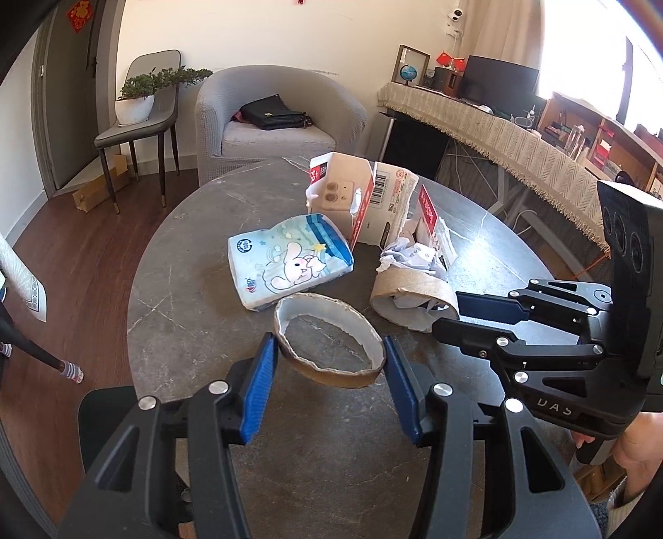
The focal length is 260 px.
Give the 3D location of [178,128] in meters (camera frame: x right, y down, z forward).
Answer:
(-0.912, -0.881, 1.151)

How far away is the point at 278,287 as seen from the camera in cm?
14.8

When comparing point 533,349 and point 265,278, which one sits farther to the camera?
point 265,278

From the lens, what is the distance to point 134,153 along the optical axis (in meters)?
1.073

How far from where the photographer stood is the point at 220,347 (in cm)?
13.2

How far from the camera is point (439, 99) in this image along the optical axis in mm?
943

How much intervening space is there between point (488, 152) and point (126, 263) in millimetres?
1497

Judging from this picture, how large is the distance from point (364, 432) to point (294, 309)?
75 mm

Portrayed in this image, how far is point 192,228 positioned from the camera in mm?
199

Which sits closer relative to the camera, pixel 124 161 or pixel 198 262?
pixel 198 262

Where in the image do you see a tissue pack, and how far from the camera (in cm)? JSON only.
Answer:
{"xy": [286, 261], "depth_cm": 16.2}

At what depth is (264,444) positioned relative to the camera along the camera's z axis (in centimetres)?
10.0

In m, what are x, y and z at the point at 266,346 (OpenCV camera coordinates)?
(-0.027, 0.031, 0.104)

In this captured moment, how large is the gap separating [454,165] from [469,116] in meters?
0.689

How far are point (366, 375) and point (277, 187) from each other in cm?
23.3

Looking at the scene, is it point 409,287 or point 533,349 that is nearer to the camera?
point 533,349

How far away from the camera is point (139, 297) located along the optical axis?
0.459ft

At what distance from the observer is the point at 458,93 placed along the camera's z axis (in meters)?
1.235

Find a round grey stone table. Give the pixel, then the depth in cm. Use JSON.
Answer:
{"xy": [174, 290], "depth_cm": 15.1}
